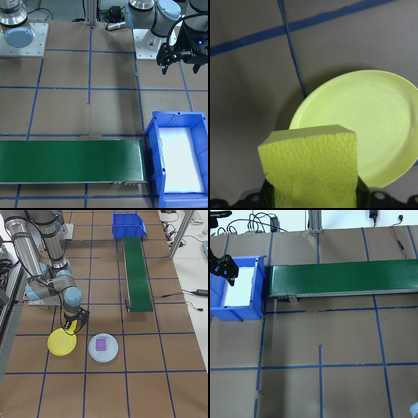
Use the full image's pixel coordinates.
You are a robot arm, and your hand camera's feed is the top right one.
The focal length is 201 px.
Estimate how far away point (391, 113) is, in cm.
27.1
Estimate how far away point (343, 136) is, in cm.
12.5
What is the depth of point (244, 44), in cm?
22.8
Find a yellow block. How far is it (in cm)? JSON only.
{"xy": [311, 167], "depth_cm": 12.7}
